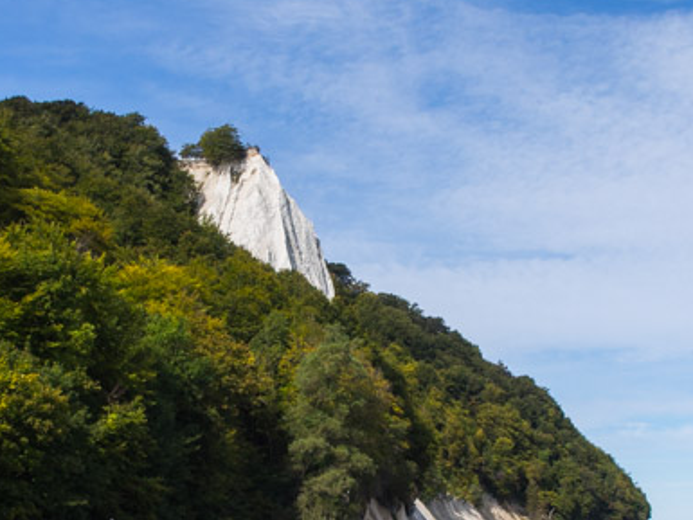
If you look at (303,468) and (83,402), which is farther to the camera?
(303,468)

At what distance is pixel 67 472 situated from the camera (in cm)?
3057

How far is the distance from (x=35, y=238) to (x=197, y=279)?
39.2 m

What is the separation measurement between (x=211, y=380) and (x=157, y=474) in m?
9.25

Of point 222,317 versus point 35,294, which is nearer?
point 35,294

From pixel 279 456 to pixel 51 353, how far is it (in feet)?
97.1

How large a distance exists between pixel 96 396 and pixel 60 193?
43.3m

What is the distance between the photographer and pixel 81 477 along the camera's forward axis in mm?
32331

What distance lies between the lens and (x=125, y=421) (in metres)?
33.7

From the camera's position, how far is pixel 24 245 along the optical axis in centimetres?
3721

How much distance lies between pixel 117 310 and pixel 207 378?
10951 millimetres

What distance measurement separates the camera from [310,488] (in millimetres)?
55850

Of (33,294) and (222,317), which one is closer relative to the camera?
(33,294)

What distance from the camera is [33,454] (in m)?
28.0

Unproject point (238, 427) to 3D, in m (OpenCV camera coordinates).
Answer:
(-8.00, 12.54, 57.42)

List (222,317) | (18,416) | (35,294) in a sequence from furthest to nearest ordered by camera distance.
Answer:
(222,317) > (35,294) > (18,416)

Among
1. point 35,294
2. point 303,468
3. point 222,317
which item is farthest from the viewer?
point 222,317

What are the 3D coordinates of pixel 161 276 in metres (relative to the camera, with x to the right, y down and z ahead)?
(-16.17, 1.79, 69.98)

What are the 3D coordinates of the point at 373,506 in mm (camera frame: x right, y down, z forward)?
(2449, 22519, 69275)

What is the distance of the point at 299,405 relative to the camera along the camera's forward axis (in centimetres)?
5920

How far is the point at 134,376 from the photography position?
38.6 m

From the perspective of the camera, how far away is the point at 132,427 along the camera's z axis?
34944 millimetres

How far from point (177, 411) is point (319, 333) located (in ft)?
110
